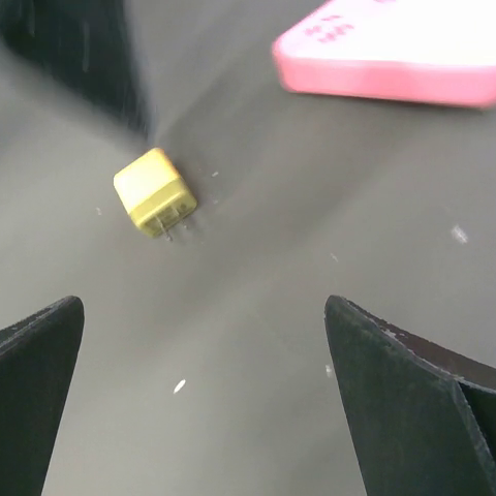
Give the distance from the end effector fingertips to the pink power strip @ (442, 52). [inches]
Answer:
7.4
